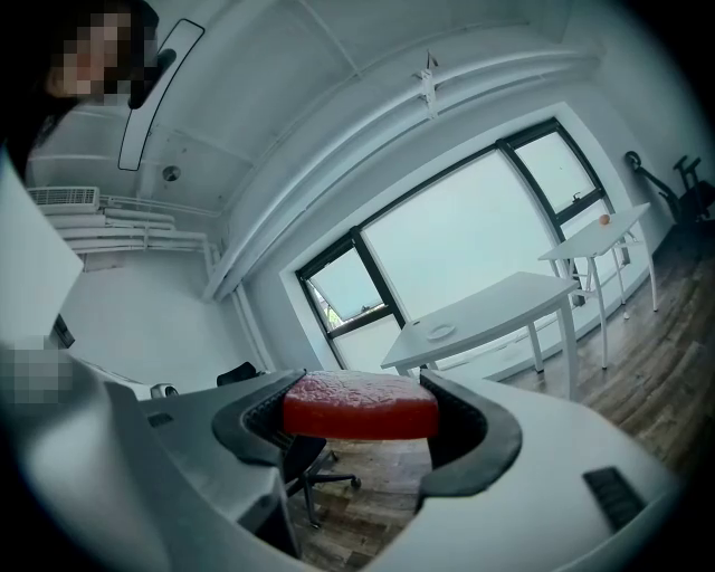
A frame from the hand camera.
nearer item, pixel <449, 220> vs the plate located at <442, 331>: the plate located at <442, 331>
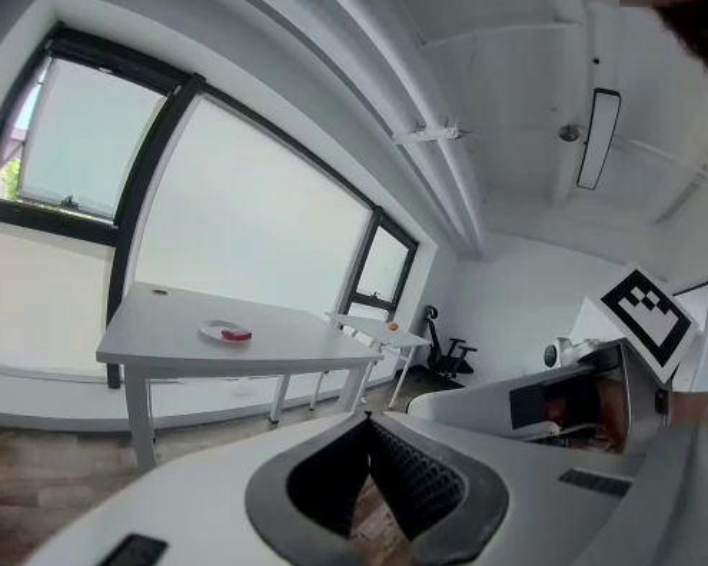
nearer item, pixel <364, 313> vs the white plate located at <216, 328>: the white plate located at <216, 328>
